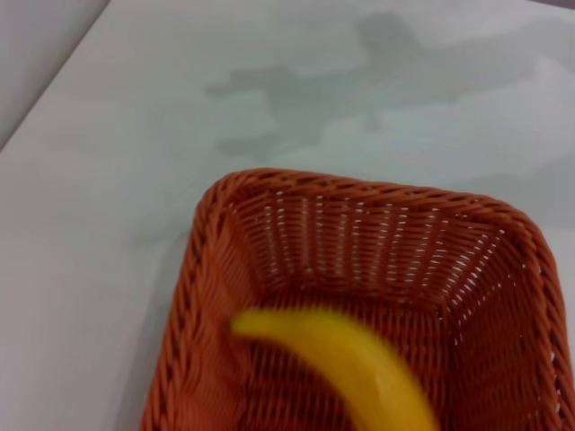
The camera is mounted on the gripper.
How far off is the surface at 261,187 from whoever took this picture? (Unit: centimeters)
~39.4 centimetres
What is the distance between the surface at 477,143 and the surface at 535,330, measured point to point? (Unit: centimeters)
~29.3 centimetres
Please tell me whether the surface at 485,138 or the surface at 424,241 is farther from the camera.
the surface at 485,138
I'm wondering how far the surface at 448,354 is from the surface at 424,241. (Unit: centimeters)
~9.8 centimetres
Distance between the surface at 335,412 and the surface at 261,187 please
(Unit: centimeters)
~17.8 centimetres
